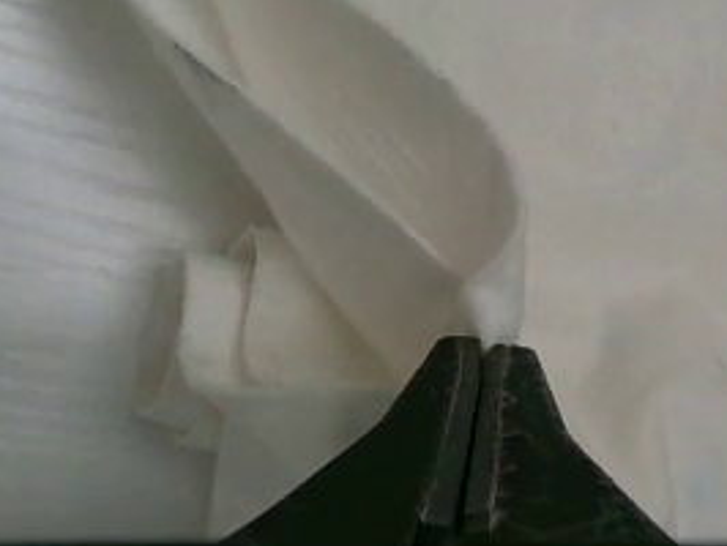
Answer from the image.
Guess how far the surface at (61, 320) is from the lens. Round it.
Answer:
19 centimetres
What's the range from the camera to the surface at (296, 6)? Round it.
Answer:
19 centimetres
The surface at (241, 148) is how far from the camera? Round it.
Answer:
19 centimetres
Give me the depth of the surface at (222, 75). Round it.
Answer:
19 centimetres
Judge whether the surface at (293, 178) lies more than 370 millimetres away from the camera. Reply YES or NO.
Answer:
NO
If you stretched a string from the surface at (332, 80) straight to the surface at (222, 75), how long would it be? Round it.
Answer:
2 centimetres
